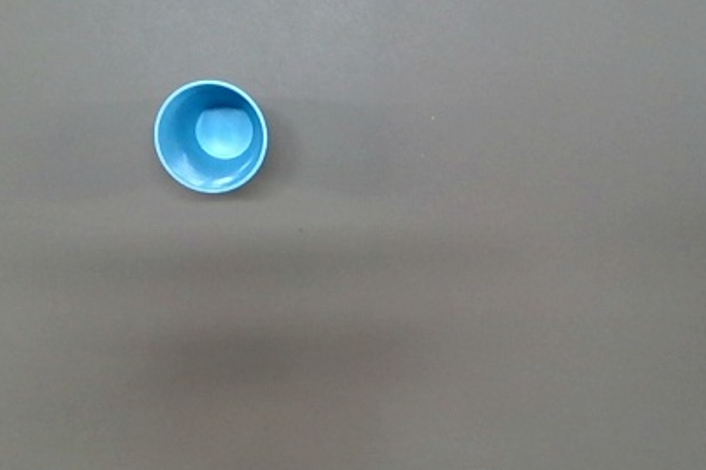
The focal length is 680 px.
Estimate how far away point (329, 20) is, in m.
0.563
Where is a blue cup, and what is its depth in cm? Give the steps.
Position in the image: (213, 141)
Edge pixels: (210, 81), (210, 192)
Size in the image = 192 - 81 = 111 px
Actual size: about 9.0 cm
Depth = focal length * actual size / size in the image = 680 * 9.0 / 111 = 55.1 cm
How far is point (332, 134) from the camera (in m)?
0.584
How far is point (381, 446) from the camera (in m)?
0.647
